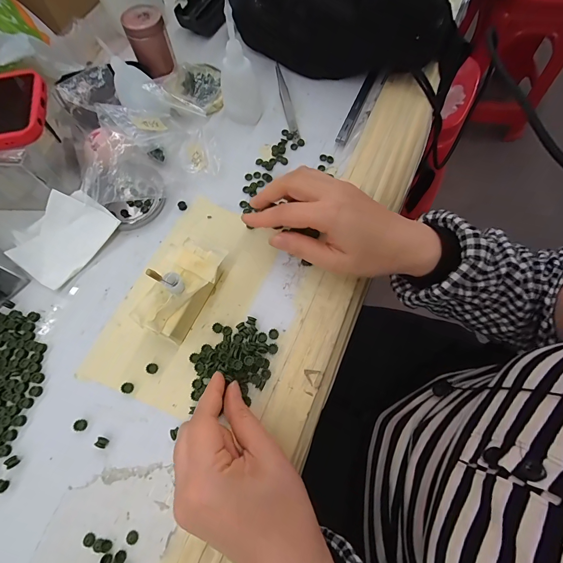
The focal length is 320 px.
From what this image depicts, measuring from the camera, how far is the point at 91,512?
0.782 ft

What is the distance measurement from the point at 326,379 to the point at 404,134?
282 mm

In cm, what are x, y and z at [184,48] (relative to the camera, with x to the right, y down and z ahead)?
(-13.2, -31.7, 43.3)

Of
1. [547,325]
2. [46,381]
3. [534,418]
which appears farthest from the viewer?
[547,325]

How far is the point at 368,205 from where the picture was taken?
0.262m

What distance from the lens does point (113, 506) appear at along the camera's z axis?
0.239 m

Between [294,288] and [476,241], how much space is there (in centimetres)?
15.5

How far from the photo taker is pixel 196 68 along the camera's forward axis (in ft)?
1.262

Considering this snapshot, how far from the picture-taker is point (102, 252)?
315 millimetres

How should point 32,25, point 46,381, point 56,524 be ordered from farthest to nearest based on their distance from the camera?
point 32,25, point 46,381, point 56,524

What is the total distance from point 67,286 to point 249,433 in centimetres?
22.5

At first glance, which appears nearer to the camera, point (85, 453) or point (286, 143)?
point (85, 453)

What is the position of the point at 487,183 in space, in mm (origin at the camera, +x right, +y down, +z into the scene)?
(940, -448, 1455)

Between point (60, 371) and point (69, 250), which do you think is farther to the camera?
point (69, 250)

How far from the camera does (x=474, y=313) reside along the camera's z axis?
315 millimetres

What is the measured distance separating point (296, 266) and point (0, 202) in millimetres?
310

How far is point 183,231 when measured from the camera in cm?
32.2

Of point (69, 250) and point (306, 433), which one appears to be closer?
point (306, 433)

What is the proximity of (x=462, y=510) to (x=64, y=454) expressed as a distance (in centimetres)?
29.0

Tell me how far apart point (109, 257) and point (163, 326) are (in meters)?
0.114

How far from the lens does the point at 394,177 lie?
1.104ft

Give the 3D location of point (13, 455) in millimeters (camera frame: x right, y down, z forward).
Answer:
(-210, 136, 249)

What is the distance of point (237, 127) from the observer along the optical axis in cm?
37.3
